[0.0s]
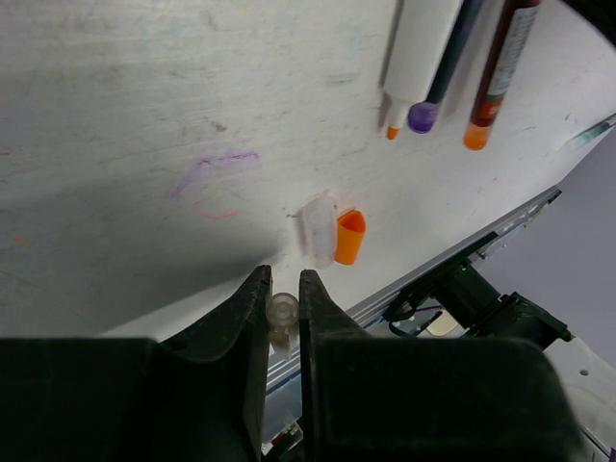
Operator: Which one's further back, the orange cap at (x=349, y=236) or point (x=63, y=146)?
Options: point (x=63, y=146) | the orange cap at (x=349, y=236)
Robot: the orange cap at (x=349, y=236)
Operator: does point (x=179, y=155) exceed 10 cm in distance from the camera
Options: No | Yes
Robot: No
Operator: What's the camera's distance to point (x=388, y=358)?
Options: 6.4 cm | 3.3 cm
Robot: 3.3 cm
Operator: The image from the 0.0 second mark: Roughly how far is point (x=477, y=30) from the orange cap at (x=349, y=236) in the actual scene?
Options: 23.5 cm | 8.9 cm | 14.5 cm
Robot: 8.9 cm
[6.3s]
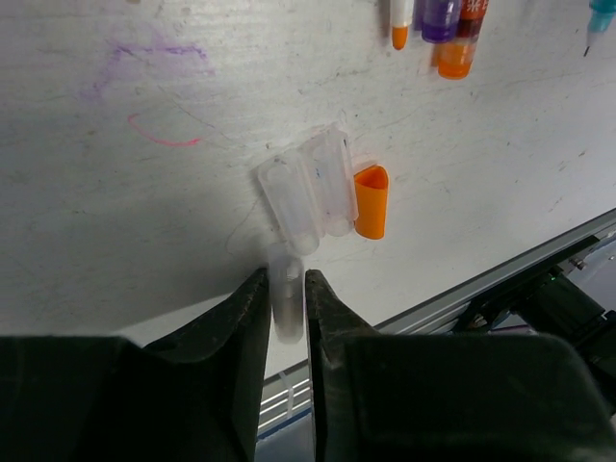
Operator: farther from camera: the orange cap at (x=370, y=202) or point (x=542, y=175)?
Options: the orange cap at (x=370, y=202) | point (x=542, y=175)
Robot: point (x=542, y=175)
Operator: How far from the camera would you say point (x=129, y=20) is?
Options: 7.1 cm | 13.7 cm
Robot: 7.1 cm
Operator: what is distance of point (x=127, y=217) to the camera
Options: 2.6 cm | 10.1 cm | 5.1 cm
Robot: 10.1 cm
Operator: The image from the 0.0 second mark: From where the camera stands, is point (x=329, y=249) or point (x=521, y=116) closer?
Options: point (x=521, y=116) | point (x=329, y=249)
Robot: point (x=329, y=249)
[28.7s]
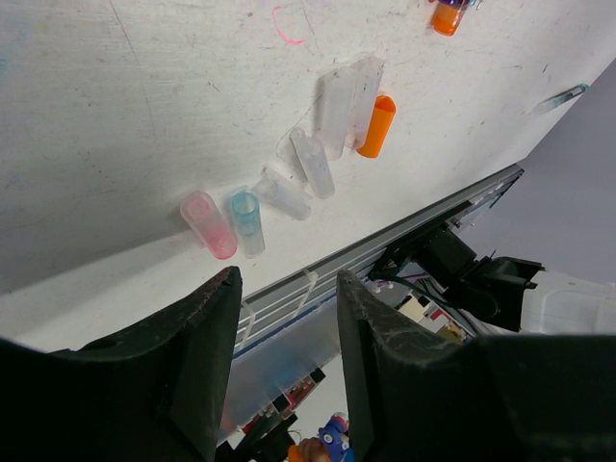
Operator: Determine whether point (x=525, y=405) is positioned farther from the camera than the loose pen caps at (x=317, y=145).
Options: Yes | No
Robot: No
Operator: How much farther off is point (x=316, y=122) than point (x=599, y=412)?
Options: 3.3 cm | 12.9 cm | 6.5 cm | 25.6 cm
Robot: 12.9 cm
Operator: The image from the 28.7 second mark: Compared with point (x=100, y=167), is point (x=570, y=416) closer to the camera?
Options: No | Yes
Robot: Yes
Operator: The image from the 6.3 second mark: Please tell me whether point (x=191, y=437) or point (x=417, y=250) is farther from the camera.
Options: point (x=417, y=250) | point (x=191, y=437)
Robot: point (x=417, y=250)
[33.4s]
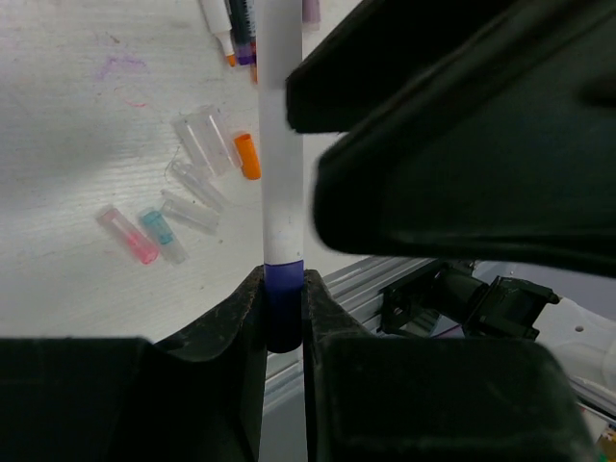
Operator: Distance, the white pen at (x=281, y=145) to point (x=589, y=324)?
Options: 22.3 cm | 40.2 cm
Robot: 40.2 cm
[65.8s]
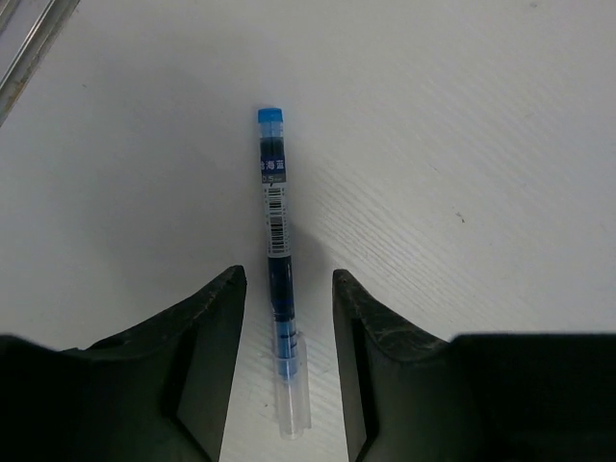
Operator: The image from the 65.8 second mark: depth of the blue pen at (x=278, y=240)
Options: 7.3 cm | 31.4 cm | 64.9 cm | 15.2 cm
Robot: 15.2 cm
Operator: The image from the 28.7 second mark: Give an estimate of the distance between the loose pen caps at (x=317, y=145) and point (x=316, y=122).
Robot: 1.0 cm
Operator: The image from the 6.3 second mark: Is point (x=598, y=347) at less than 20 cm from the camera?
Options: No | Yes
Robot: No
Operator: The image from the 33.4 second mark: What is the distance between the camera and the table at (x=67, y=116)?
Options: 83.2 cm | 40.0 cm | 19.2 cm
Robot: 19.2 cm
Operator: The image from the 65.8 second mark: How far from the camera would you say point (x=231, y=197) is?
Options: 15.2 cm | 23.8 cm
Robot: 15.2 cm
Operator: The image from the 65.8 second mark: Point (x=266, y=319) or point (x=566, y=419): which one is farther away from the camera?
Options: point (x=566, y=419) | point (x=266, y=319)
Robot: point (x=266, y=319)
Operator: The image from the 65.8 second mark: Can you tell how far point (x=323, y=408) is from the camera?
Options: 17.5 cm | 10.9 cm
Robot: 17.5 cm
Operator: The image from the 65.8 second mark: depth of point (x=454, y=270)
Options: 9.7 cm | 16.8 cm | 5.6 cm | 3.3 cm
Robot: 16.8 cm
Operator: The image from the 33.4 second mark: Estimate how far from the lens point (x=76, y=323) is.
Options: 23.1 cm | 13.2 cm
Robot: 23.1 cm
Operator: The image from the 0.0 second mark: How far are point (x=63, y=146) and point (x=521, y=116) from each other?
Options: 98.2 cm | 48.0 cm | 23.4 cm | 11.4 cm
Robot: 23.4 cm
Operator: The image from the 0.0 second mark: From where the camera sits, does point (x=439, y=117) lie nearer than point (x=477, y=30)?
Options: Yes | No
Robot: No
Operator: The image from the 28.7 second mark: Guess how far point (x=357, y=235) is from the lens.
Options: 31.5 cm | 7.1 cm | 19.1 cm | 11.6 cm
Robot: 31.5 cm
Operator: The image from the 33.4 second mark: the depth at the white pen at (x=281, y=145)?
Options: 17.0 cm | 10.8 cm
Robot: 10.8 cm
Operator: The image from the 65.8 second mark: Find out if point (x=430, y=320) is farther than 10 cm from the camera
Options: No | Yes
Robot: Yes
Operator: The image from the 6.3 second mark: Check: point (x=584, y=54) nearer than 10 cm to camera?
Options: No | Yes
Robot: No
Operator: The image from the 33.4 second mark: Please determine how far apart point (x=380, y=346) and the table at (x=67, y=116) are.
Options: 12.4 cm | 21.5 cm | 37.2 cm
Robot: 21.5 cm
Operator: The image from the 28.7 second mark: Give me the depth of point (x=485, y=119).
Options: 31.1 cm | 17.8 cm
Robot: 31.1 cm
